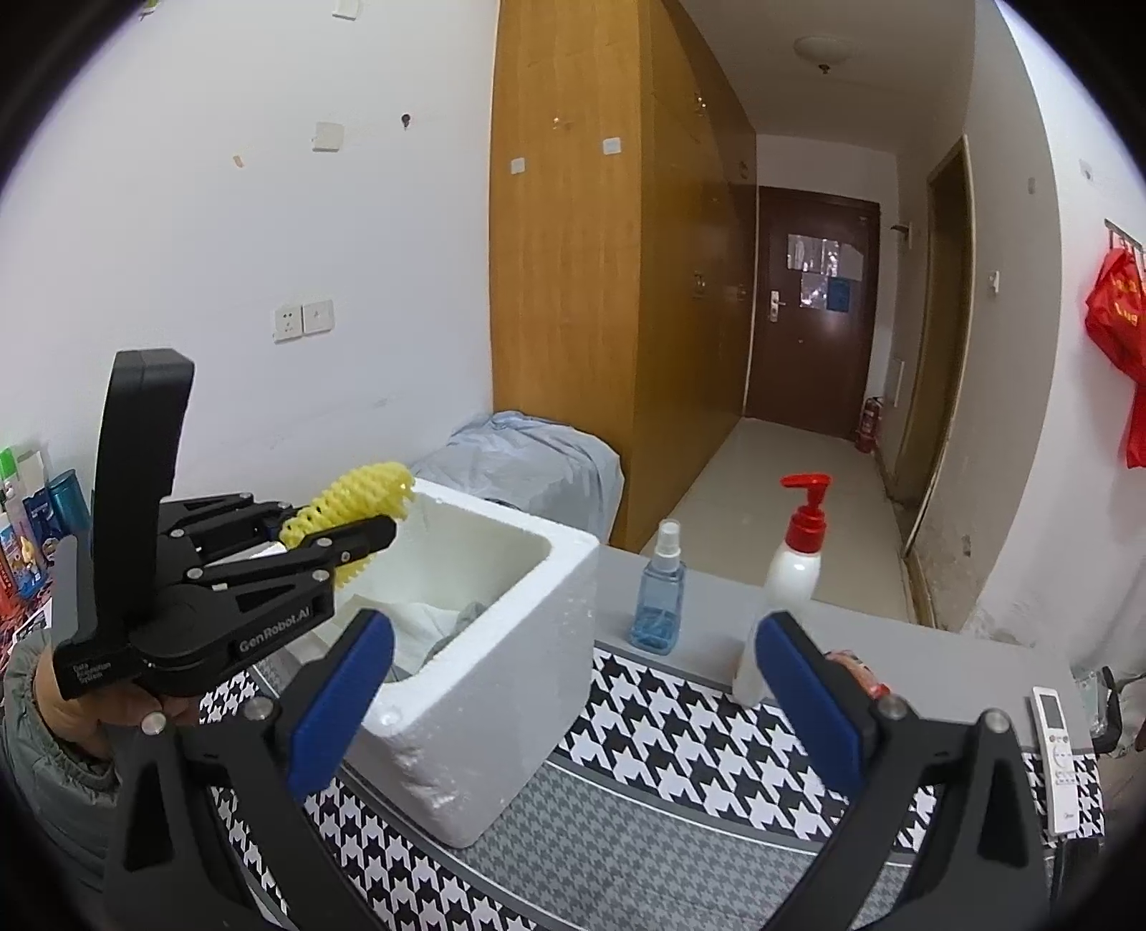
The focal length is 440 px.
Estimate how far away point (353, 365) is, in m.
1.100
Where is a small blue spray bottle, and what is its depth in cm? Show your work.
Position in the image: (654, 632)
Edge pixels: (640, 581), (683, 591)
Apparent size = sqrt((683 - 640)^2 + (591 - 581)^2) = 44 px
Real size ≈ 3.8 cm
Distance = focal length * real size / apparent size = 440 * 3.8 / 44 = 38.0 cm
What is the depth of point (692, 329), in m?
1.799
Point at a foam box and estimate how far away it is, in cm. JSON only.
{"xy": [451, 741], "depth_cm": 17.1}
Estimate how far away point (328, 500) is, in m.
0.187
